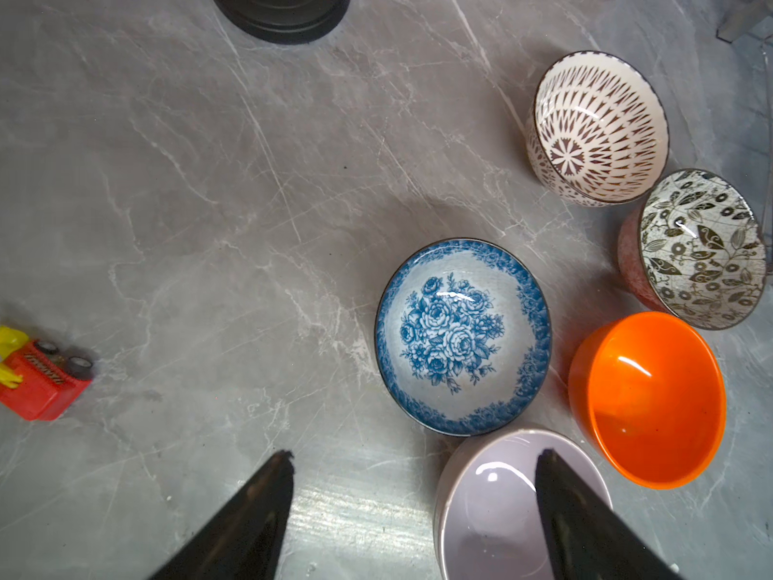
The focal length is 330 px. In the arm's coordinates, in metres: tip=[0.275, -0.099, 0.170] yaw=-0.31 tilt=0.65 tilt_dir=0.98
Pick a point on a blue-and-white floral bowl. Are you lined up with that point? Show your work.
Blue-and-white floral bowl: pixel (464, 335)
Spot straight below the gripper: (374, 388)
Offset right in the image: about 0.068 m
Offset up in the image: about 0.037 m
Image right, in the arm's axes = (cos(yaw), sin(yaw)) = (cos(-0.31), sin(-0.31)) = (0.952, -0.305)
Image up, in the arm's axes = (-sin(yaw), cos(yaw)) = (0.305, 0.952)
Move = offset right * image right + offset up * image up = 0.068 * (0.952, -0.305) + 0.037 * (0.305, 0.952) = (0.076, 0.014) m
Goal = tip + move = (0.275, -0.099) + (0.076, 0.014) = (0.351, -0.085) m
Distance to move = sqrt(0.076^2 + 0.014^2) = 0.077 m
Lined up (within 0.02 m)? 0.077 >= 0.02, so no
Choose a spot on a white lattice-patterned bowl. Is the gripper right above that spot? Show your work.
White lattice-patterned bowl: pixel (596, 119)
Spot straight below the gripper: (374, 388)
Offset right in the image: about 0.185 m
Offset up in the image: about 0.212 m
Image right, in the arm's axes = (cos(yaw), sin(yaw)) = (cos(-0.31), sin(-0.31)) = (0.952, -0.305)
Image up, in the arm's axes = (-sin(yaw), cos(yaw)) = (0.305, 0.952)
Move = offset right * image right + offset up * image up = 0.185 * (0.952, -0.305) + 0.212 * (0.305, 0.952) = (0.241, 0.145) m
Goal = tip + move = (0.275, -0.099) + (0.241, 0.145) = (0.516, 0.046) m
Distance to move = sqrt(0.241^2 + 0.145^2) = 0.281 m
Lined up (within 0.02 m)? 0.281 >= 0.02, so no
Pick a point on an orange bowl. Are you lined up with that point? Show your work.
Orange bowl: pixel (647, 397)
Spot straight below the gripper: (374, 388)
Offset right in the image: about 0.215 m
Offset up in the image: about -0.009 m
Image right, in the arm's axes = (cos(yaw), sin(yaw)) = (cos(-0.31), sin(-0.31)) = (0.952, -0.305)
Image up, in the arm's axes = (-sin(yaw), cos(yaw)) = (0.305, 0.952)
Move = offset right * image right + offset up * image up = 0.215 * (0.952, -0.305) + (-0.009) * (0.305, 0.952) = (0.202, -0.074) m
Goal = tip + move = (0.275, -0.099) + (0.202, -0.074) = (0.477, -0.173) m
Distance to move = sqrt(0.202^2 + (-0.074)^2) = 0.215 m
Lined up (within 0.02 m)? 0.215 >= 0.02, so no
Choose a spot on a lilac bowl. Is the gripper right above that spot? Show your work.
Lilac bowl: pixel (490, 542)
Spot straight below the gripper: (374, 388)
Offset right in the image: about 0.089 m
Offset up in the image: about -0.109 m
Image right, in the arm's axes = (cos(yaw), sin(yaw)) = (cos(-0.31), sin(-0.31)) = (0.952, -0.305)
Image up, in the arm's axes = (-sin(yaw), cos(yaw)) = (0.305, 0.952)
Move = offset right * image right + offset up * image up = 0.089 * (0.952, -0.305) + (-0.109) * (0.305, 0.952) = (0.051, -0.131) m
Goal = tip + move = (0.275, -0.099) + (0.051, -0.131) = (0.326, -0.230) m
Distance to move = sqrt(0.051^2 + (-0.131)^2) = 0.141 m
Lined up (within 0.02 m)? 0.141 >= 0.02, so no
